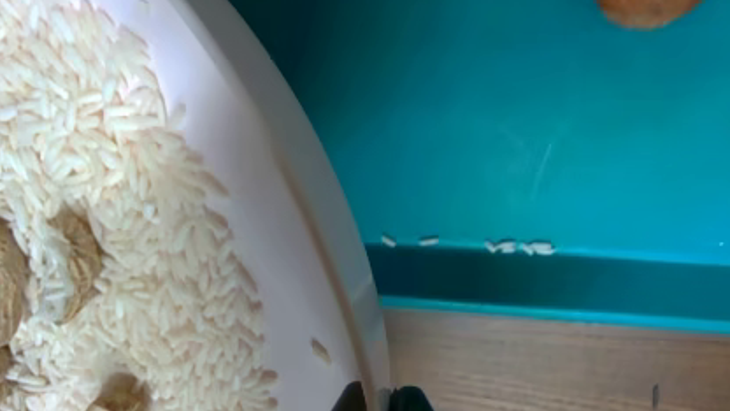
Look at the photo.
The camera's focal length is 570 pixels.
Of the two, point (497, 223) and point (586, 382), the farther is point (586, 382).
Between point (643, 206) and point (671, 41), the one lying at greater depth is point (643, 206).
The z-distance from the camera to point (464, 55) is 6.2 inches.
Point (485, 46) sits 6.1 inches from the camera.
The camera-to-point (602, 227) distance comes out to 6.9 inches.
